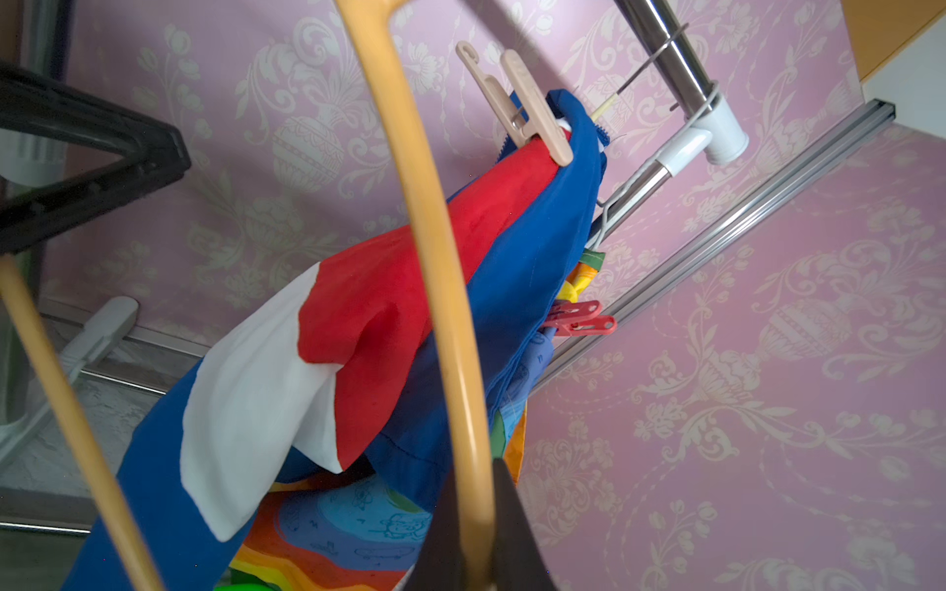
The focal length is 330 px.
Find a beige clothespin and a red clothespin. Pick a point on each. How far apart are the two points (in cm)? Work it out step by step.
Beige clothespin: pixel (540, 126), depth ≈ 16.5 cm
Red clothespin: pixel (573, 318), depth ≈ 21.3 cm
Gap in the image plane ≈ 9.8 cm
Depth gap = 21.3 - 16.5 = 4.8 cm
Distance = √(gap in the image plane² + depth gap²) = √(9.8² + 4.8²) = 10.9 cm
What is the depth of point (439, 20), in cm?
36.7
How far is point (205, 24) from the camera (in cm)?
33.8
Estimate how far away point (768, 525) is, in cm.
43.1
